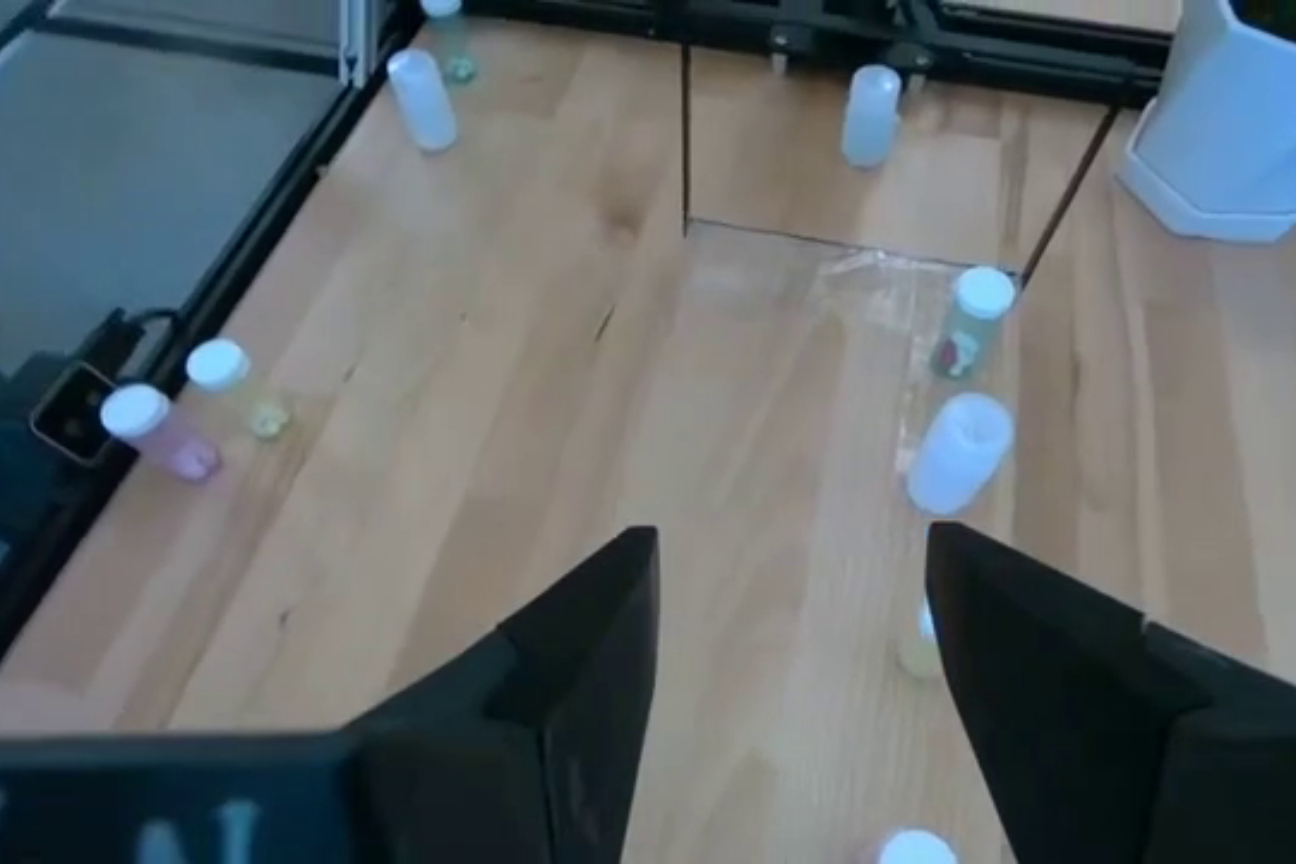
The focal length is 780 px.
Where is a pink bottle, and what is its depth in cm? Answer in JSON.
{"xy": [142, 421], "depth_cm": 37.8}
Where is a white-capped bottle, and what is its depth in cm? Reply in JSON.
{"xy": [217, 361], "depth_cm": 39.4}
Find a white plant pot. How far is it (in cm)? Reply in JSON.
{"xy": [1268, 111], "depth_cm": 44.1}
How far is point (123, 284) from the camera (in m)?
1.567
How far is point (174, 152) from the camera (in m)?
1.775
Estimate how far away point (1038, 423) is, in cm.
45.4
